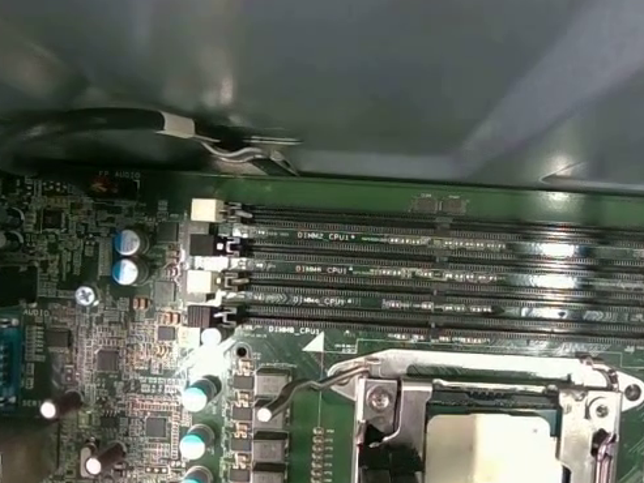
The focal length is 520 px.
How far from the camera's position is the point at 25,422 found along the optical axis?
0.161 m

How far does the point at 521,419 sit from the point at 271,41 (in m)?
0.133

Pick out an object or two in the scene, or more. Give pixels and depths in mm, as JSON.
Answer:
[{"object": "cpu", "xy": [489, 453], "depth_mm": 153}, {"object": "thin retention lever", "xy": [314, 380], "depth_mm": 165}]

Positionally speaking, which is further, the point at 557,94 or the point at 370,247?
the point at 370,247

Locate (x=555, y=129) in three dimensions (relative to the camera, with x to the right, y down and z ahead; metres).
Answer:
(0.047, -0.022, 0.102)

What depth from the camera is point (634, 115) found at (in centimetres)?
8.8

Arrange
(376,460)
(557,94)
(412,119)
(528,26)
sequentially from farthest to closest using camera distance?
(376,460), (412,119), (557,94), (528,26)

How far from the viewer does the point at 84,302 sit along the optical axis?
168mm

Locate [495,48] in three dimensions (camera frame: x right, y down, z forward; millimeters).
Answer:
(24, -26, 70)

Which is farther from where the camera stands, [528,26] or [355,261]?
[355,261]

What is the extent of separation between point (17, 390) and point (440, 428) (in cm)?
13.6

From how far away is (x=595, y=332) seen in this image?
0.521 feet

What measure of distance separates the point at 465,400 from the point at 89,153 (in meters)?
0.132

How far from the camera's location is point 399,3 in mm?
62

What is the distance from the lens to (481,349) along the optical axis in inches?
6.33

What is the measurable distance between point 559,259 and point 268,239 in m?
0.093

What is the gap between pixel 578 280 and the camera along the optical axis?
159 mm

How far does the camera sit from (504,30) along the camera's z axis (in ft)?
0.213
